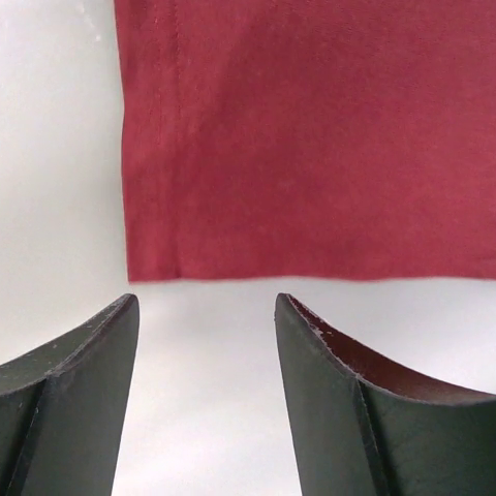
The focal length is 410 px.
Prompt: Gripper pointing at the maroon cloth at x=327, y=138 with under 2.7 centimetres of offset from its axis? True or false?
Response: false

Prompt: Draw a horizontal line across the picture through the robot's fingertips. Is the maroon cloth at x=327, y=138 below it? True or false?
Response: false

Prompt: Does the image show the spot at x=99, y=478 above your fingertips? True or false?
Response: false

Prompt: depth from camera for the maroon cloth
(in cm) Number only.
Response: 15.6

